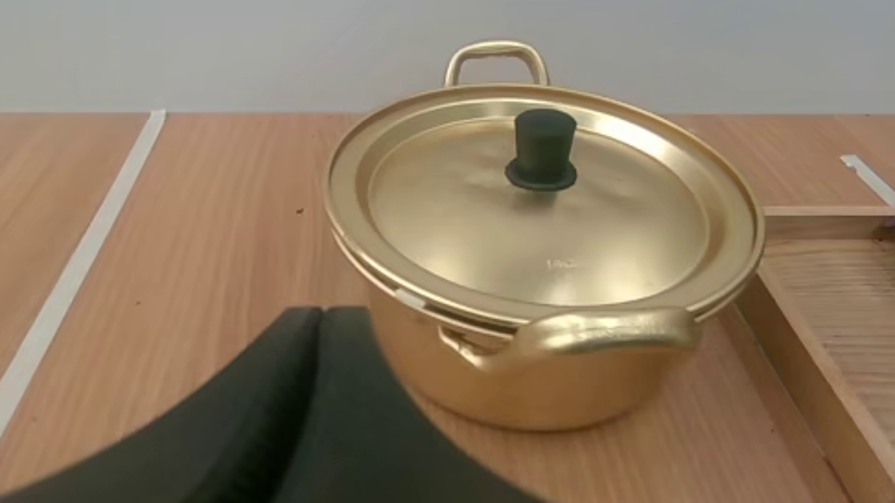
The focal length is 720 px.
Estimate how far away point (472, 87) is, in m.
0.352
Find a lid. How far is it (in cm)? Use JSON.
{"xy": [435, 198], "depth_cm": 28.0}
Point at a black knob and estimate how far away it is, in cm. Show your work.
Location: (544, 148)
Endpoints: (541, 107), (541, 190)
Apparent size = 190 − 107 = 83 px
Physical size ≈ 3.2 cm
Depth = focal length × physical size ÷ apparent size = 720 × 3.2 ÷ 83 = 27.8 cm
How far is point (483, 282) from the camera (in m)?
0.241
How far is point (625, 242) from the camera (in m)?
0.257
